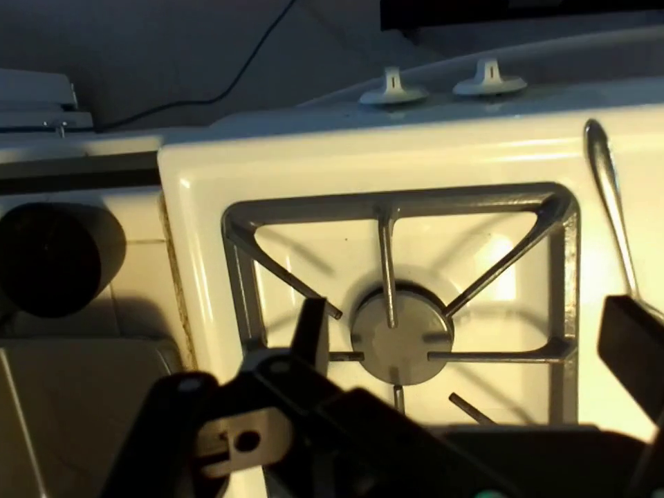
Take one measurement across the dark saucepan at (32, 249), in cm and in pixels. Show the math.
Physical span ≈ 8.7 cm
Edges: (21, 205), (51, 317)
Span in the image = sqrt((51 - 21)^2 + (317 - 205)^2) = 116 px
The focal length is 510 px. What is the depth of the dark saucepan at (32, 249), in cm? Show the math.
Depth = focal length * physical span / span in the image = 510 * 8.7 / 116 = 38.2 cm
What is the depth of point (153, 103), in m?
1.336
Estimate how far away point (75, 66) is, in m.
1.350
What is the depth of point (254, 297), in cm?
41.1
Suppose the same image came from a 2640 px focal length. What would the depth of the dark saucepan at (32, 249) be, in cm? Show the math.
Depth = focal length * physical span / span in the image = 2640 * 8.7 / 116 = 198.0 cm
